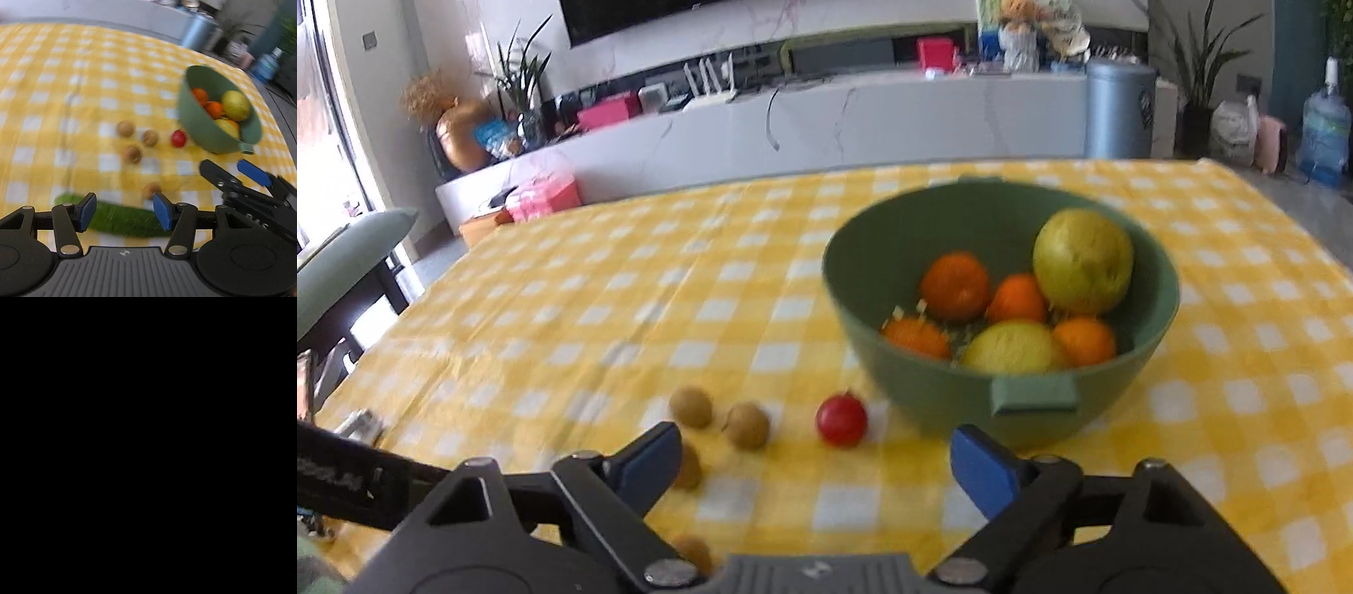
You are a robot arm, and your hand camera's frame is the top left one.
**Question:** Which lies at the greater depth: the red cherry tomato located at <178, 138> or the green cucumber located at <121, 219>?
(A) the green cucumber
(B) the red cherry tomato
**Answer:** (B) the red cherry tomato

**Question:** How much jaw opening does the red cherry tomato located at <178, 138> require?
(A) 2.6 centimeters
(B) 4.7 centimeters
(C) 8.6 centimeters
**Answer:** (A) 2.6 centimeters

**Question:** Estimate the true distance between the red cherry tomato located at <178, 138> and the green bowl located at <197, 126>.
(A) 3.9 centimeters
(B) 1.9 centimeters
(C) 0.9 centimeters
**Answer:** (A) 3.9 centimeters

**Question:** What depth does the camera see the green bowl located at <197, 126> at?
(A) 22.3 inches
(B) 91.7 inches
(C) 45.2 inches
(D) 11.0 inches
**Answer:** (D) 11.0 inches

